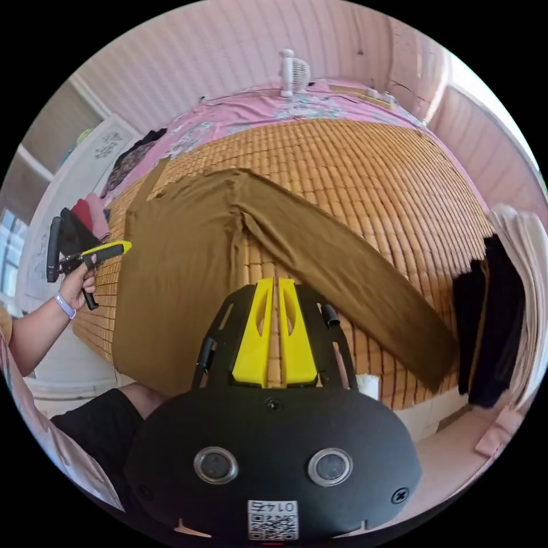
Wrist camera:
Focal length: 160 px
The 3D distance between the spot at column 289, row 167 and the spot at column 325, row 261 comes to 25 cm.
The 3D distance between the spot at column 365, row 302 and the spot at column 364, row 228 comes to 14 cm.
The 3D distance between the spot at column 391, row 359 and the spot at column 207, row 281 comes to 37 cm.
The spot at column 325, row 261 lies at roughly 27 cm from the camera.
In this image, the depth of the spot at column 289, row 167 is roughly 33 cm.
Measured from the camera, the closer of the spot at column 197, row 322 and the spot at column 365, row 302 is the spot at column 365, row 302.
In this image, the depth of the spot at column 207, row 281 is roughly 30 cm.
